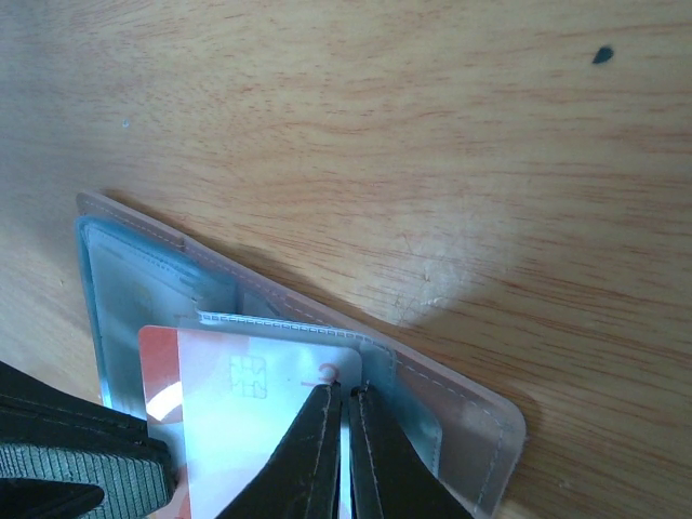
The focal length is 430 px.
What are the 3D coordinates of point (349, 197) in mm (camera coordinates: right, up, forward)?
(1, 12, 87)

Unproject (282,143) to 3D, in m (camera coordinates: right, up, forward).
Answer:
(-0.013, 0.025, 0.094)

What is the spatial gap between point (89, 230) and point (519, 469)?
13.5cm

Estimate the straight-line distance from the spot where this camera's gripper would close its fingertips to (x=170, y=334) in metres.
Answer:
0.045

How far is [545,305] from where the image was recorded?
2.72 inches

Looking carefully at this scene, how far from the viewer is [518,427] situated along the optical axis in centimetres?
7.7

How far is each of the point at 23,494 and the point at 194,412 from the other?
65 mm

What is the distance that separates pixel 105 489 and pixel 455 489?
8.2cm

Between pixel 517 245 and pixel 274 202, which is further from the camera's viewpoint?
pixel 274 202

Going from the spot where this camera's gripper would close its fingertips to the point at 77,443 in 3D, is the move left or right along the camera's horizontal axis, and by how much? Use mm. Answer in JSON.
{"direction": "left", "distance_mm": 63}

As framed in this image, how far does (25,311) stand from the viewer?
10.04 inches

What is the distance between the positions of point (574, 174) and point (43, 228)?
0.727 feet

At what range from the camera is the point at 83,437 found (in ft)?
0.336

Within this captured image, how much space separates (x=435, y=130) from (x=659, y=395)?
0.175 feet

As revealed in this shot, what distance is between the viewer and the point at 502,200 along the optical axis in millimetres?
69

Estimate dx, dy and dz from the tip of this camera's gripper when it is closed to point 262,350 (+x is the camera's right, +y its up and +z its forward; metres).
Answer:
(-0.019, 0.013, 0.000)

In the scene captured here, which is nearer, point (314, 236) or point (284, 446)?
point (284, 446)

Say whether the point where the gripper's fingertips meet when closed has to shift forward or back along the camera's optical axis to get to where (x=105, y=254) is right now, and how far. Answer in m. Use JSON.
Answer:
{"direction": "forward", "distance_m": 0.036}

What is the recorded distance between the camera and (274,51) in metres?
0.088

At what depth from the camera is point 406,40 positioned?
0.233 feet

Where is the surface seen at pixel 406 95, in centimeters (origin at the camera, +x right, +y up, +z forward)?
(1.1, 2.8, 7.4)

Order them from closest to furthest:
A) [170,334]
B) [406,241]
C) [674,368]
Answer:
[674,368]
[406,241]
[170,334]

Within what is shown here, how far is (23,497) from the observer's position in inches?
4.71

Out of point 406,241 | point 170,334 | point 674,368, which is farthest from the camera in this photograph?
point 170,334

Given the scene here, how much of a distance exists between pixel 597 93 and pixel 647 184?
0.014 m

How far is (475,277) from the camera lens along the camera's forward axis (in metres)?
0.075

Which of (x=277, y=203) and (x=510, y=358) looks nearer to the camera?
(x=510, y=358)
